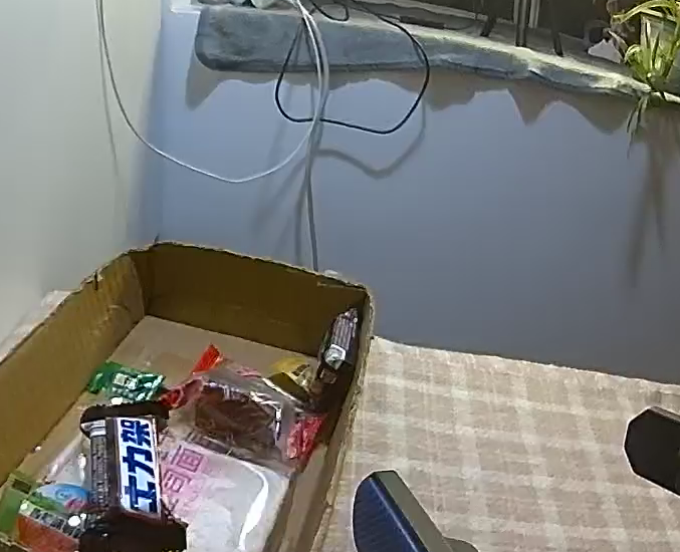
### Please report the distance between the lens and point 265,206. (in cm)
84.0 cm

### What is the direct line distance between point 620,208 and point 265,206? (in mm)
518 mm

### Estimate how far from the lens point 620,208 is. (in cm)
83.7 cm

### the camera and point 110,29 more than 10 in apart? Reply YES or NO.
YES

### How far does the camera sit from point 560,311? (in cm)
90.5 cm

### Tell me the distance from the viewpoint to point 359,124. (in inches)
31.1 in

